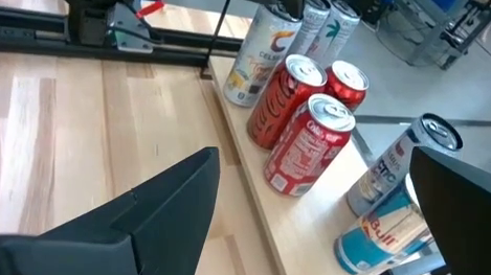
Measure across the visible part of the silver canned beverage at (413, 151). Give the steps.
Physical size ≈ 16.1 cm
Opposite edges: (346, 193), (453, 126)
Size in pixels = √((453 - 346)² + (193 - 126)²) = 126 px
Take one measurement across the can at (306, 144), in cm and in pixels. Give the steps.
Physical size ≈ 6.2 cm
Opposite edges: (286, 128), (329, 163)
Size in pixels = √((329 - 286)² + (163 - 128)²) = 55 px
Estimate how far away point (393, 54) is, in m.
3.232
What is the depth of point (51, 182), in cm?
35.3
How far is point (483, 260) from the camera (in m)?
0.074
